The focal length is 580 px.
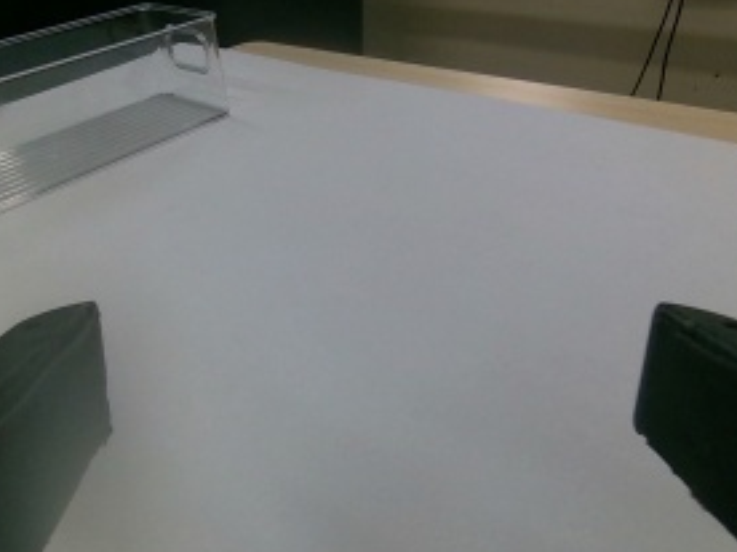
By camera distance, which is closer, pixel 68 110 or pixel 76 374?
pixel 76 374

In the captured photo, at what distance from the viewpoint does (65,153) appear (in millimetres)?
352

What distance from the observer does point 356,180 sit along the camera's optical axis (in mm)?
341

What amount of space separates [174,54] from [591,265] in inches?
11.73

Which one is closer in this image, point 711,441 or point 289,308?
point 711,441

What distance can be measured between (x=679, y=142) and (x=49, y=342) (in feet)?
1.202

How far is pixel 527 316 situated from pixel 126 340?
0.165 metres

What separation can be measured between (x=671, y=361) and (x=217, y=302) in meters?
0.203

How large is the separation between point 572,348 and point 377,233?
0.112 meters

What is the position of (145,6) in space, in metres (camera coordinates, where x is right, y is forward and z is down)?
(-0.178, 0.450, -0.215)

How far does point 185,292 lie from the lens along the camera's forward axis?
10.34 inches

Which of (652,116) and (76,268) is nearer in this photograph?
(76,268)

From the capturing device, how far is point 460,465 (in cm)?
18.2

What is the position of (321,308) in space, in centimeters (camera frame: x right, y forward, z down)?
(-2.0, 24.8, 1.4)

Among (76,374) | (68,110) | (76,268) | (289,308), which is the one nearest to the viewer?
(76,374)

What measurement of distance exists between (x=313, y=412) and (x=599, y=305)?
122 millimetres

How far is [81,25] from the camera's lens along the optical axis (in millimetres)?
420

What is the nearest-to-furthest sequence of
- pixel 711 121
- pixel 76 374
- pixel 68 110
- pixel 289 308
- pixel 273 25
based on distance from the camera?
pixel 76 374, pixel 289 308, pixel 68 110, pixel 711 121, pixel 273 25

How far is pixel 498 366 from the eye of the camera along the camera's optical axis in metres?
0.215

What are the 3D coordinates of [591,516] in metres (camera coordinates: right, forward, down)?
(0.062, 0.167, 0.067)

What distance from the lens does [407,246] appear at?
28.1cm

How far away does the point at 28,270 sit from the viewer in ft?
0.937

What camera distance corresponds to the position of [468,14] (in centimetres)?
159.0
